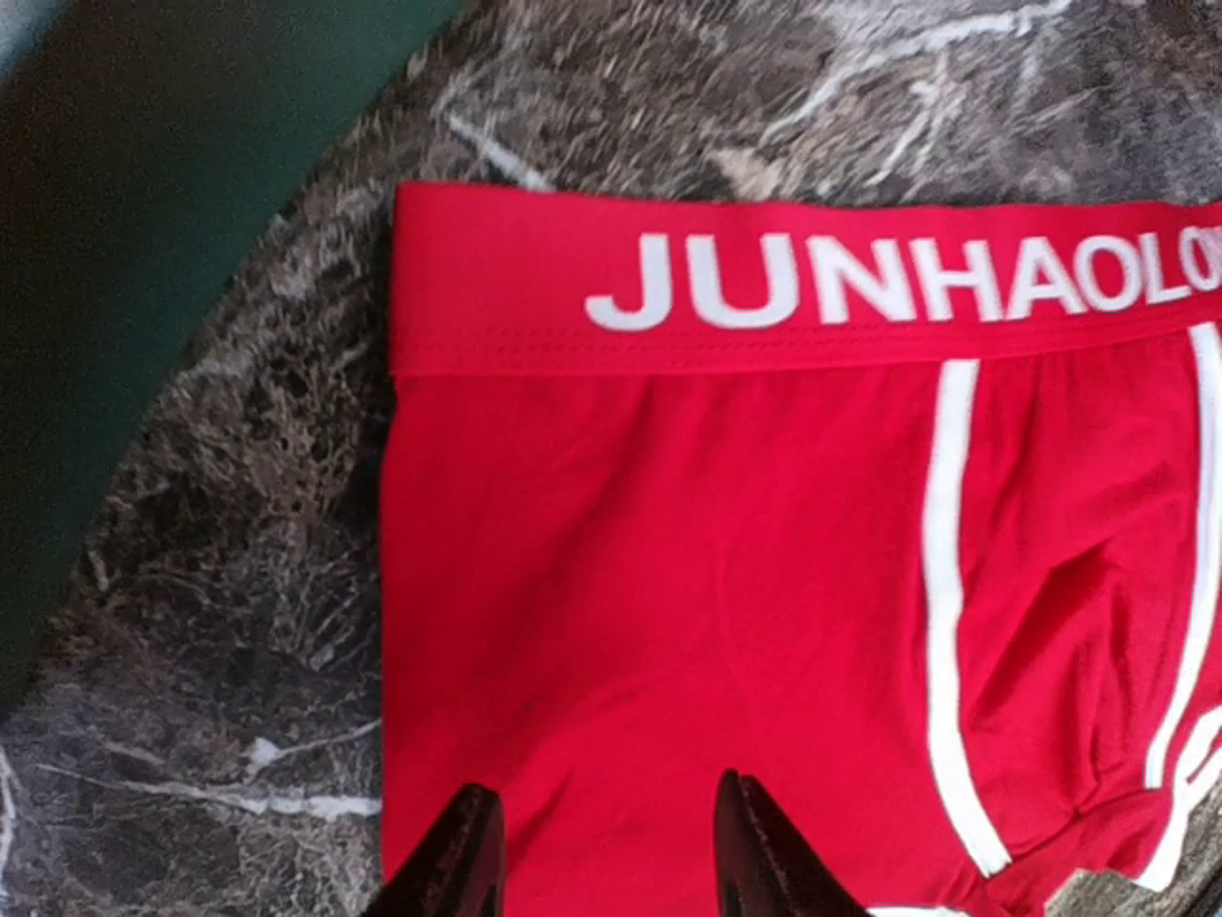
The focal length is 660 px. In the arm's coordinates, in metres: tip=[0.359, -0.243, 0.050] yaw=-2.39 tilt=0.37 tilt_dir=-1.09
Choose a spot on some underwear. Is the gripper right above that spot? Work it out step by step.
Underwear: pixel (821, 501)
Where the gripper would land: (592, 723)
Gap right in the picture: about 0.046 m
Gap up in the picture: about 0.043 m
Picture right, in the arm's axes = (cos(yaw), sin(yaw)) = (cos(-2.39), sin(-2.39)) = (-0.731, -0.683)
Picture up, in the arm's axes = (-sin(yaw), cos(yaw)) = (0.683, -0.731)
Move = gap right * picture right + gap up * picture up = 0.046 * (-0.731, -0.683) + 0.043 * (0.683, -0.731) = (-0.004, -0.063) m
Target = tip + move = (0.359, -0.243) + (-0.004, -0.063) = (0.355, -0.306) m
Distance to move = sqrt((-0.004)^2 + (-0.063)^2) = 0.063 m
Lined up (within 0.02 m)? 0.063 >= 0.02, so no
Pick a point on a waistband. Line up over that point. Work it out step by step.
Waistband: pixel (516, 281)
Where the gripper would land: (592, 723)
Gap right in the picture: about -0.013 m
Gap up in the picture: about 0.084 m
Picture right, in the arm's axes = (cos(yaw), sin(yaw)) = (cos(-2.39), sin(-2.39)) = (-0.731, -0.683)
Picture up, in the arm's axes = (-sin(yaw), cos(yaw)) = (0.683, -0.731)
Move = gap right * picture right + gap up * picture up = -0.013 * (-0.731, -0.683) + 0.084 * (0.683, -0.731) = (0.067, -0.053) m
Target = tip + move = (0.359, -0.243) + (0.067, -0.053) = (0.426, -0.296) m
Distance to move = sqrt(0.067^2 + (-0.053)^2) = 0.085 m
Lined up before moving (within 0.02 m)? 0.085 >= 0.02, so no
